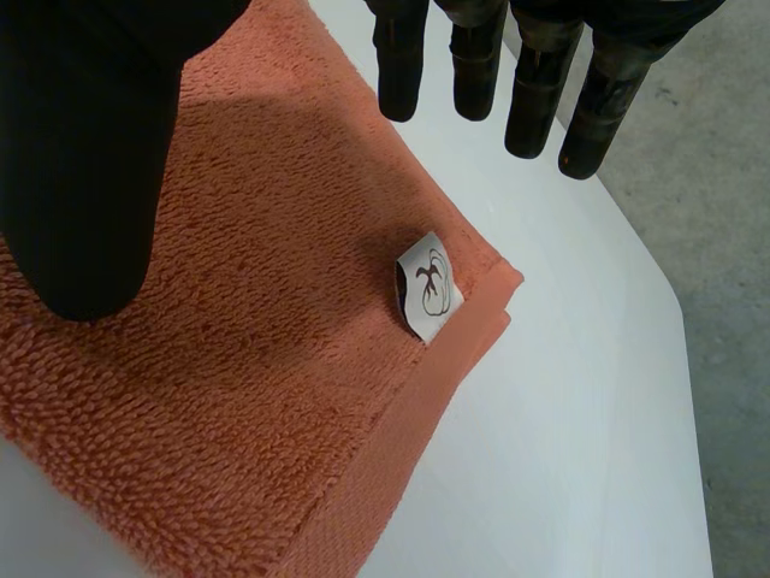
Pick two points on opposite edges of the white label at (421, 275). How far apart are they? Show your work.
Actual span ≈ 3.3 cm
Endpoints: (412, 247), (440, 328)
Span in pixels = √((440 − 412)² + (328 − 247)²) = 86 px
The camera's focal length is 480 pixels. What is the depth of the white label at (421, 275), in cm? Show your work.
Depth = focal length × actual span ÷ span in pixels = 480 × 3.3 ÷ 86 = 18.4 cm
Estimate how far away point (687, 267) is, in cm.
60.7
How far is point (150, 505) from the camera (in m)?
0.090
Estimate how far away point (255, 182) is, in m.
0.154
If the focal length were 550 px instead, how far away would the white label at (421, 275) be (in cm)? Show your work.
Depth = focal length × actual span ÷ span in pixels = 550 × 3.3 ÷ 86 = 21.1 cm
